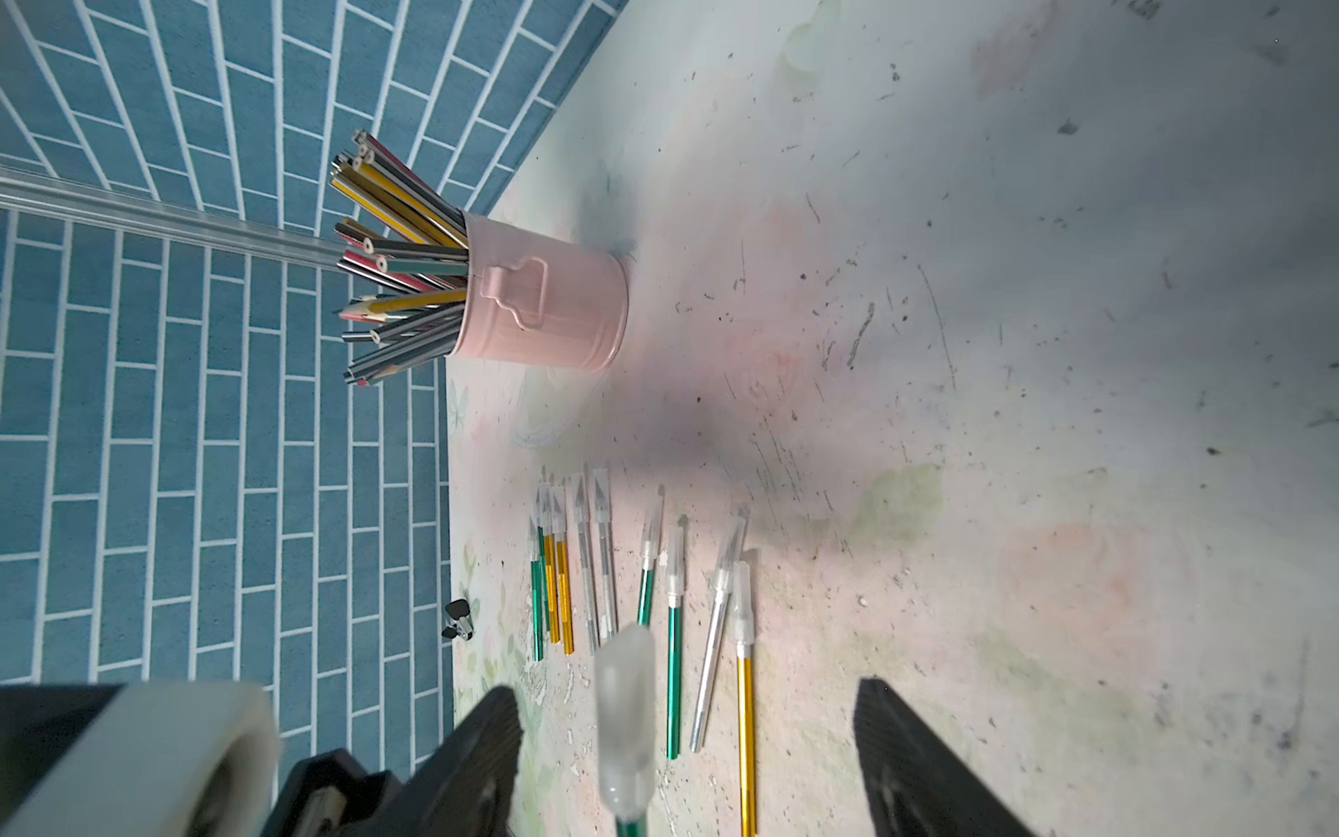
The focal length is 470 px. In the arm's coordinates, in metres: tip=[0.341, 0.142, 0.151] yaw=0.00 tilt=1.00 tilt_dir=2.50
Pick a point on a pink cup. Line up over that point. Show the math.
Pink cup: pixel (552, 305)
Spot straight below the gripper: (962, 593)
Offset right in the picture: about -0.222 m
Offset up in the picture: about 0.146 m
Picture right, in the arm's axes = (cos(yaw), sin(yaw)) = (cos(0.00), sin(0.00)) = (1.000, 0.000)
Picture up, in the arm's axes = (-sin(yaw), cos(yaw)) = (0.000, 1.000)
Move = offset right * picture right + offset up * picture up = -0.222 * (1.000, 0.000) + 0.146 * (0.000, 1.000) = (-0.222, 0.146) m
New position = tip + move = (0.341, 0.142) + (-0.222, 0.146) = (0.119, 0.288) m
Distance to move = sqrt((-0.222)^2 + 0.146^2) = 0.266 m
Lined up before moving (within 0.02 m)? 0.266 >= 0.02, so no
